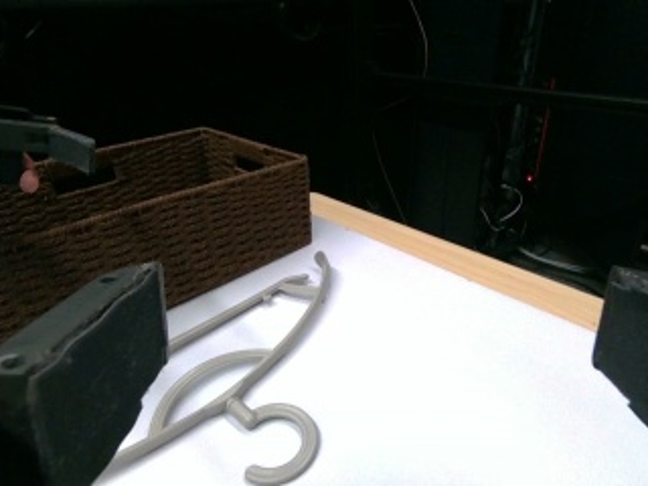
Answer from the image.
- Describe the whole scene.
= A brown woven basket and a grey clothes hanger sit on a white surface with a light wooden edge. Dark gripper fingers show at the left and right sides of the view. The background is very dark, with some thin wires and a small red light.
- Checking: how far is the basket @ column 171, row 217 from my camera right now? (in centimeters) Digits only.
= 45
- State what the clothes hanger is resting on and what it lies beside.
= The hanger is resting on a white surface beside a brown woven basket.
- Estimate depth: point column 628, row 47. (in centimeters) Digits only.
= 126
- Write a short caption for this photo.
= A grey hanger lies in front of a brown woven basket on a white work surface.
